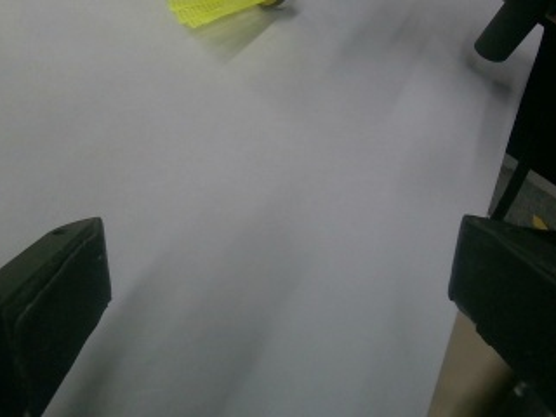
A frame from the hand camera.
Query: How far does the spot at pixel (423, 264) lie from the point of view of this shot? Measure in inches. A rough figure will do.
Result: 7 inches
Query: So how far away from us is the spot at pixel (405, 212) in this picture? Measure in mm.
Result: 187 millimetres
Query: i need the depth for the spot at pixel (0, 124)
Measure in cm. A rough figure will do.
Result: 13 centimetres
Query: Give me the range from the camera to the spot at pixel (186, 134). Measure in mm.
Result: 165 millimetres
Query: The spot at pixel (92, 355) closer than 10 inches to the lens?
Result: Yes
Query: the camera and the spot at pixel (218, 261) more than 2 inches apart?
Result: Yes
